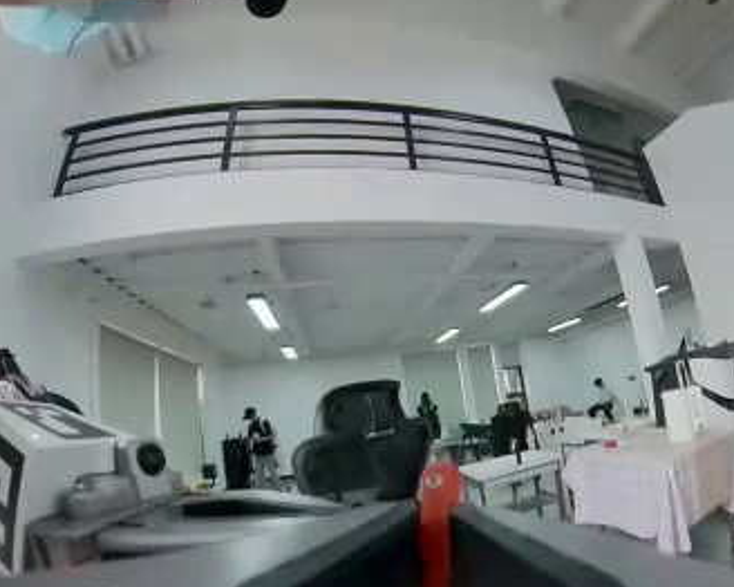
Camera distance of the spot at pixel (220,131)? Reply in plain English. About 8.8 feet.
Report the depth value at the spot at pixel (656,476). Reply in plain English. The depth is 2.7 feet.
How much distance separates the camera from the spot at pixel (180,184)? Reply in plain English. About 7.7 feet from the camera.
